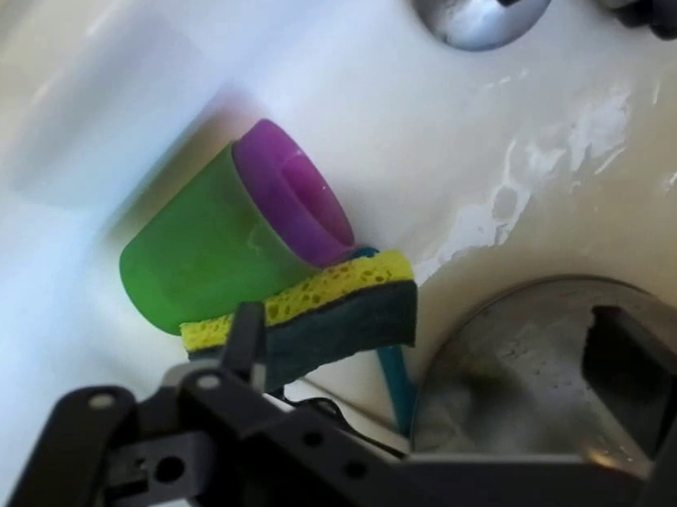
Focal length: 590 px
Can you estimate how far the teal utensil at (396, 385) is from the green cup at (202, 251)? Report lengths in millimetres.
159 mm.
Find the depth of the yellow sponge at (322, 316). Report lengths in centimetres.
27.4 cm.
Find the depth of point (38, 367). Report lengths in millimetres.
270 mm.
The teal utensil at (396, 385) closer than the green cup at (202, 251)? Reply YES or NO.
NO.
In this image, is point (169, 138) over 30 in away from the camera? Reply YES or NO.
NO.
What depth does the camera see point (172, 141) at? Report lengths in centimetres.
30.2 cm.
